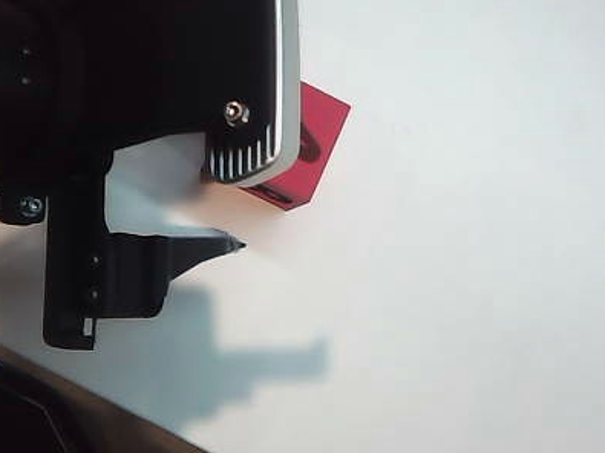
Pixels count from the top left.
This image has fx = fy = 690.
Tell me if the spot at (431,228) is beyond 60 cm from the camera. Reply YES or NO. NO
How far back is the spot at (13,254) relative to the spot at (186,241), as seen by the camera (centimeters)? Leave out the unit. 6
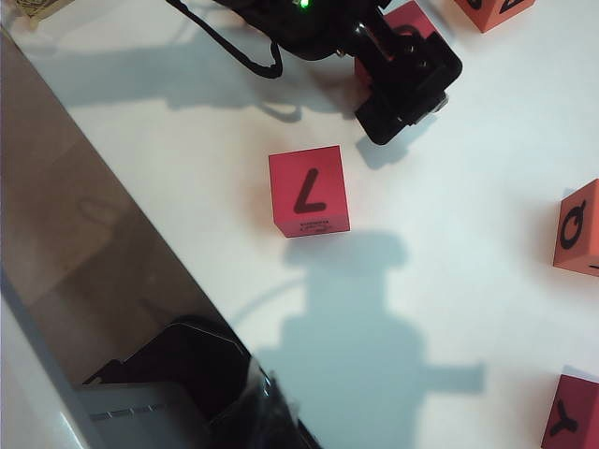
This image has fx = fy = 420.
Tell me if the spot at (375,396) is beyond 20 cm from the camera. Reply YES or NO. YES
How far back is the spot at (183,67) relative to the spot at (390,418), as seen by the camera (centimeters)? Leave out the unit. 9
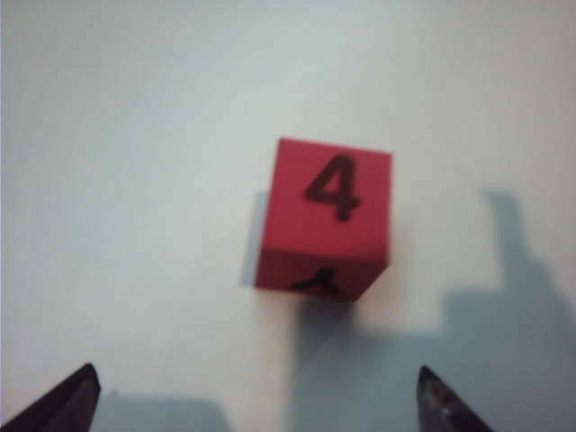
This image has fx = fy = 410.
Tell me if the spot at (240,228) is beyond 12 cm from the camera. Reply YES or NO. YES
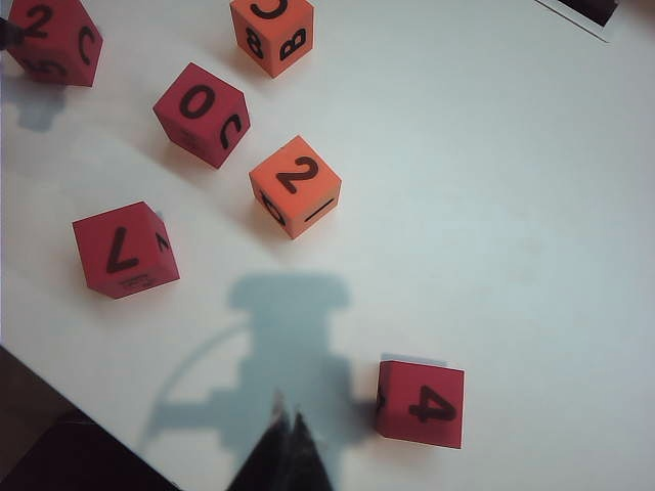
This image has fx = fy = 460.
Tell me if the spot at (24,336) is beyond 70 cm from the camera. Reply YES or NO. NO
